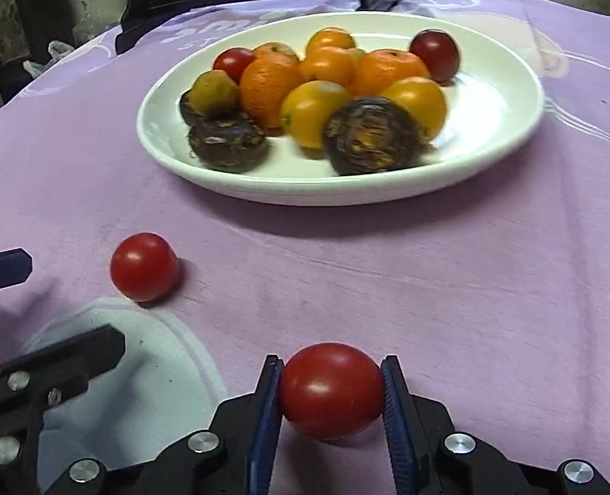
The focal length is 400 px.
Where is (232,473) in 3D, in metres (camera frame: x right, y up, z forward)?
(-0.015, -0.045, 0.071)

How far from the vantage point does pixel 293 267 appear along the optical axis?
0.571ft

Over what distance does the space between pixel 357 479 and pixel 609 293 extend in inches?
5.07

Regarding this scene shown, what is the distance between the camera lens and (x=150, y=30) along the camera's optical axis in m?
0.504

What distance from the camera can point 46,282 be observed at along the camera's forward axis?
0.193 meters

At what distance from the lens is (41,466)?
12.4cm

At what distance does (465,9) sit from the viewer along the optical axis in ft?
1.183

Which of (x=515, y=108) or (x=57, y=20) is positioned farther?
(x=57, y=20)

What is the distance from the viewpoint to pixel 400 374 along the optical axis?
10.5cm

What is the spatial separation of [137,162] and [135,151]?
0.059 ft

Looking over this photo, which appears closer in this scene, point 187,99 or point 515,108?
point 515,108

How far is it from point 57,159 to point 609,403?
38.4 cm

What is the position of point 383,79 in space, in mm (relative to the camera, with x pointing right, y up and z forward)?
(43, 96, 211)

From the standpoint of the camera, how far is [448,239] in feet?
0.561

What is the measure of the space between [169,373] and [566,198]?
0.204 m

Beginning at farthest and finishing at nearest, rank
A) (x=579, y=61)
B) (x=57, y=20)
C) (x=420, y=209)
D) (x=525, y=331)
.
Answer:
(x=57, y=20)
(x=579, y=61)
(x=420, y=209)
(x=525, y=331)

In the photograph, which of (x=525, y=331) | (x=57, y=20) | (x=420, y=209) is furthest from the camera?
(x=57, y=20)

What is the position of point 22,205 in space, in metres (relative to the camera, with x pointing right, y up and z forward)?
(-0.217, 0.035, 0.251)

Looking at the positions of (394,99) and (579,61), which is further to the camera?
(579,61)

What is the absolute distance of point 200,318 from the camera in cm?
16.3

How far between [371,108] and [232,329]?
0.112 meters

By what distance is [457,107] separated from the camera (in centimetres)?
23.4

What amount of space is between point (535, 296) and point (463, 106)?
0.144 m
